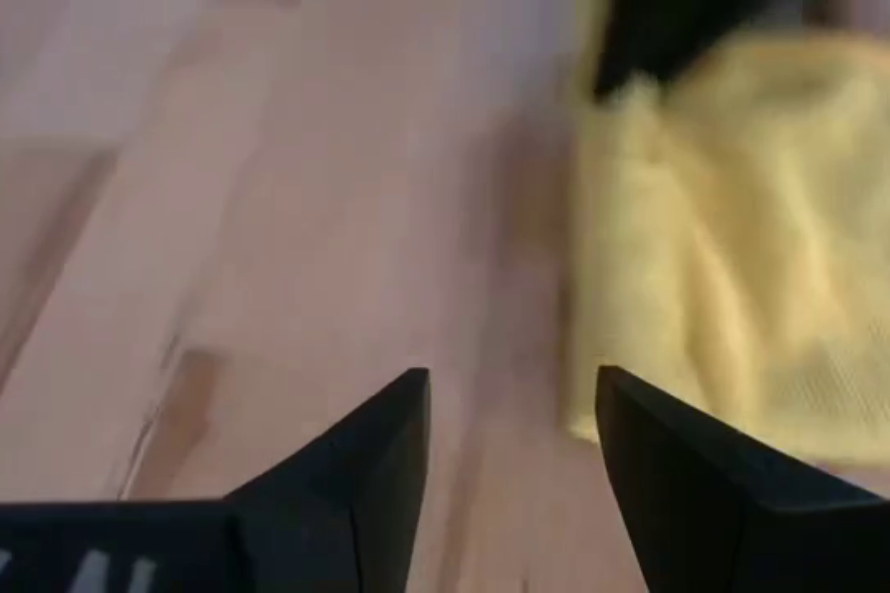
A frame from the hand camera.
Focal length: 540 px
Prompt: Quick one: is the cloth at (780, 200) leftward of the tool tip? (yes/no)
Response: No

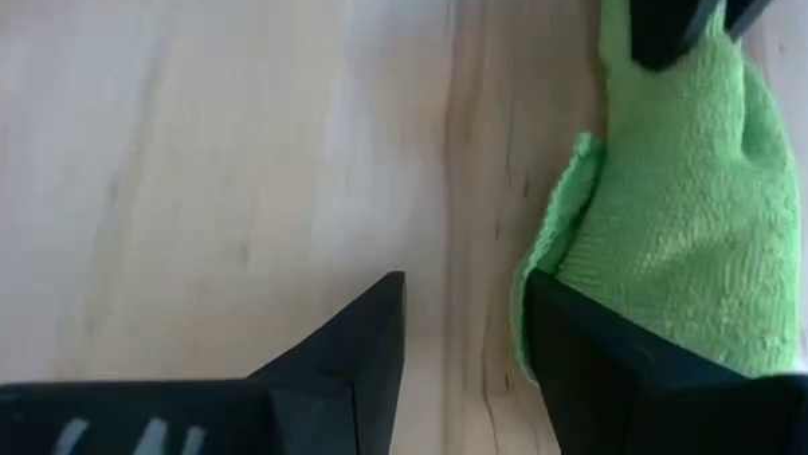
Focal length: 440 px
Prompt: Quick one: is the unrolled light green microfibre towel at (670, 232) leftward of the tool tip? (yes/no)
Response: No

